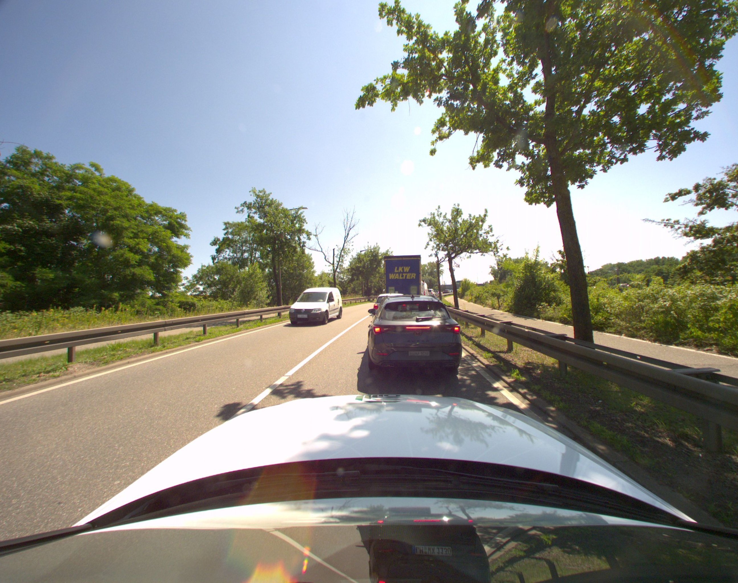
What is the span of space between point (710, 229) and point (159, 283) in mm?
31194

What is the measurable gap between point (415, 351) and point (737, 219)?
48.0ft

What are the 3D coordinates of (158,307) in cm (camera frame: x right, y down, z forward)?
(-1523, 123, 1949)

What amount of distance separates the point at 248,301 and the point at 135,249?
9.16m

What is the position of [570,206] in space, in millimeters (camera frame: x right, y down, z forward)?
(3540, -1482, 4986)

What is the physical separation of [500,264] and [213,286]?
94.4 ft

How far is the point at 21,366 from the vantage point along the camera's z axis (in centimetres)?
563

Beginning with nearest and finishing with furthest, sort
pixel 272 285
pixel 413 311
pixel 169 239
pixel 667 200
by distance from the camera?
1. pixel 413 311
2. pixel 667 200
3. pixel 169 239
4. pixel 272 285

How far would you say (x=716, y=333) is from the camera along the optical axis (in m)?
5.76

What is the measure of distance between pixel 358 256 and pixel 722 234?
32656mm

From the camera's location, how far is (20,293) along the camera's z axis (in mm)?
14786

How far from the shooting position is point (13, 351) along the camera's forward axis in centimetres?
460

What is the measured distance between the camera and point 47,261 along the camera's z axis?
53.8 feet

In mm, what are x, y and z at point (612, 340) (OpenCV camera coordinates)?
(6024, 1256, 6982)

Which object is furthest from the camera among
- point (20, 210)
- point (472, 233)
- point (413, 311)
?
point (20, 210)

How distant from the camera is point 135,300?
1863cm

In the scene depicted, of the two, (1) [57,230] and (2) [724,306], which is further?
(1) [57,230]

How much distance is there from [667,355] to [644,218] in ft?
33.3

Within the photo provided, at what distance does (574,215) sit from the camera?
15.8 ft

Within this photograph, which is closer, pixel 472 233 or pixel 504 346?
pixel 504 346

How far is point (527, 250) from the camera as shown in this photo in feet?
46.0

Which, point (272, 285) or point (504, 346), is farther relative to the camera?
point (272, 285)

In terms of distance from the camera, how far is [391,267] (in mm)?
19587
